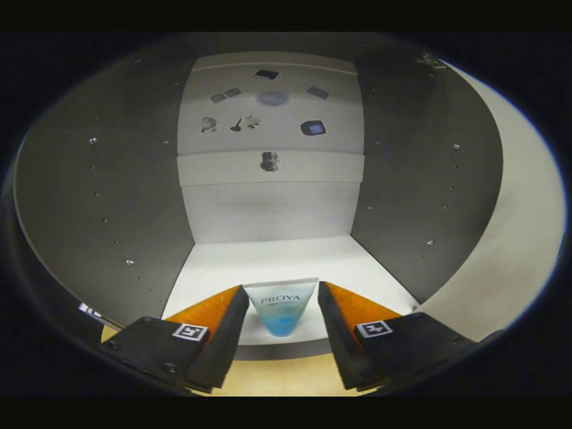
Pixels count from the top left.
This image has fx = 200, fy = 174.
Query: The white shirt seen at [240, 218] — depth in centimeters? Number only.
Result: Not in this picture.
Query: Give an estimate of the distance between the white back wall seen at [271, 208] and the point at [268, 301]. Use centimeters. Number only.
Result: 27.8
